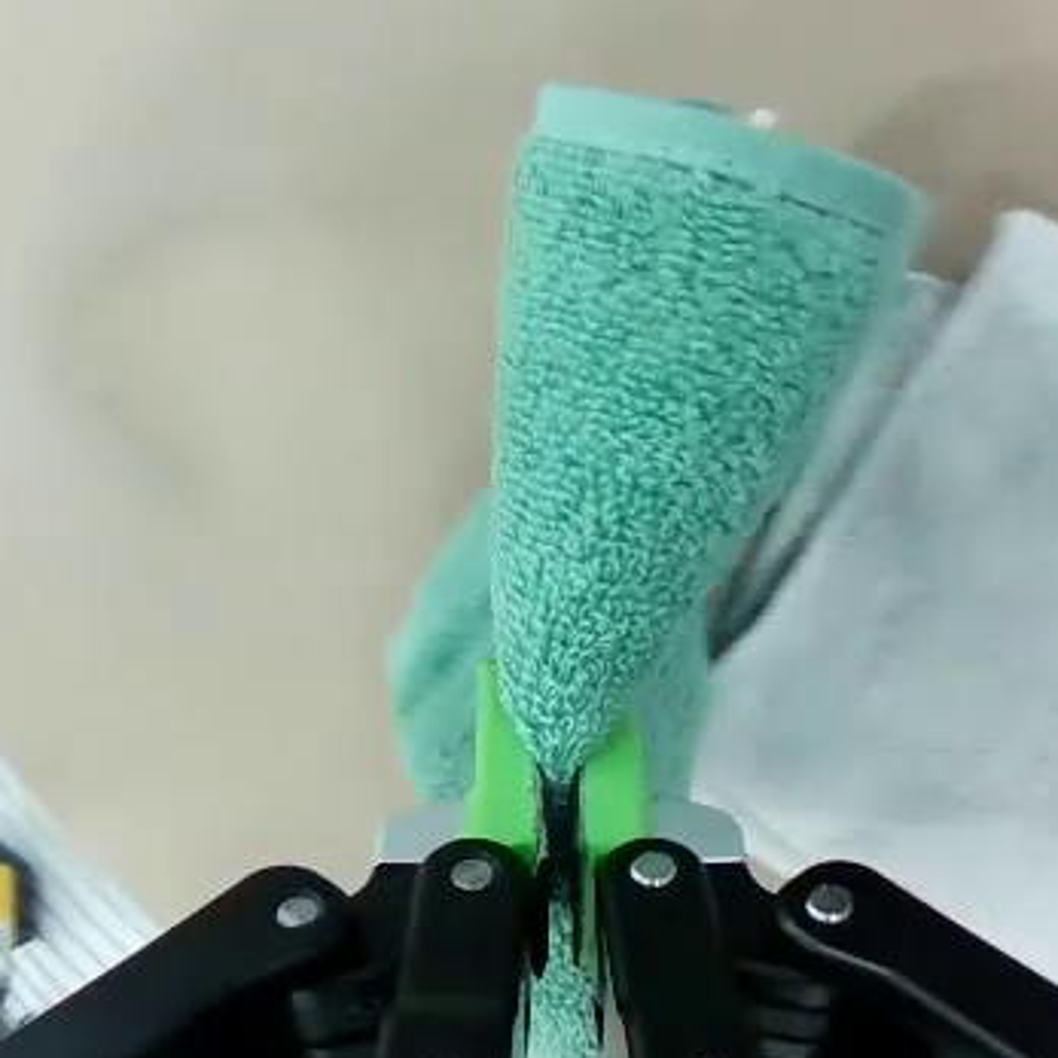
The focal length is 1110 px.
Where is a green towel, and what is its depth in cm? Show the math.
Position in the image: (705, 260)
Endpoints: (571, 774), (738, 121)
Span in the image = √((738 − 571)² + (774 − 121)²) = 674 px
Real span ≈ 7.8 cm
Depth = focal length × real span ÷ span in the image = 1110 × 7.8 ÷ 674 = 12.8 cm
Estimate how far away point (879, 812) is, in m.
0.29
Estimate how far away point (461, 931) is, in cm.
9.1
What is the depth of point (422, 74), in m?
0.39
